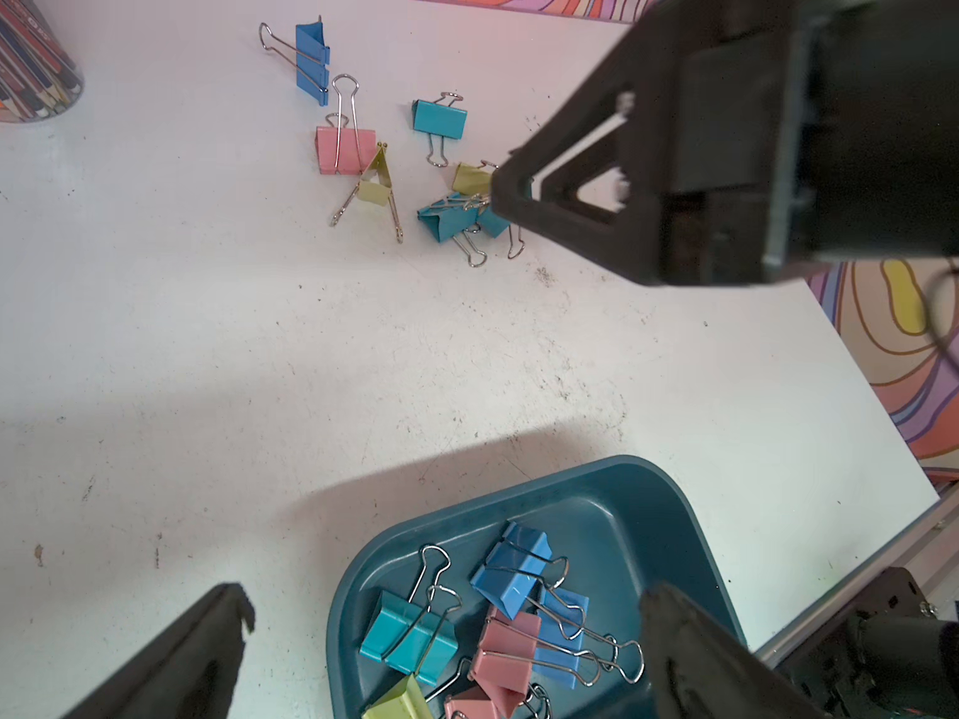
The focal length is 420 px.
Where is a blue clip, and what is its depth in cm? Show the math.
Position in the image: (515, 562)
Edge pixels: (490, 601), (539, 530)
Span in pixels = √((539 - 490)² + (601 - 530)²) = 86 px
Real span ≈ 5.6 cm
Depth = focal length × real span / span in pixels = 420 × 5.6 / 86 = 27.3 cm
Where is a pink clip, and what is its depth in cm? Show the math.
Position in the image: (351, 166)
Edge pixels: (317, 150), (377, 150)
Span in pixels = 377 - 317 = 60 px
Real span ≈ 5.2 cm
Depth = focal length × real span / span in pixels = 420 × 5.2 / 60 = 36.4 cm
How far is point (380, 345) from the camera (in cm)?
33.0
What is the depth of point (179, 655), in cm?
7.5
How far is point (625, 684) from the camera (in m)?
0.293
